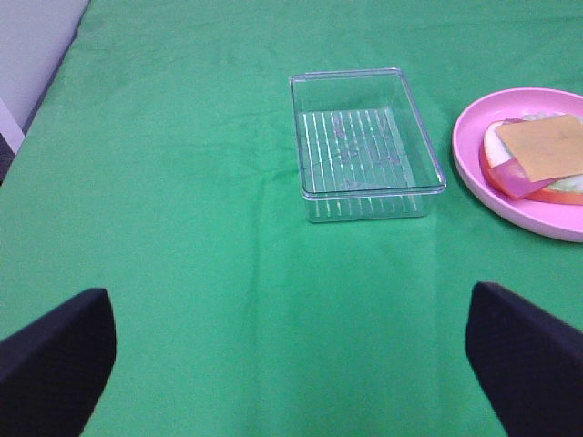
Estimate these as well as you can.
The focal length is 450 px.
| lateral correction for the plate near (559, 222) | right |
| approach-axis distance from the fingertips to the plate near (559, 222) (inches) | 11.6 |
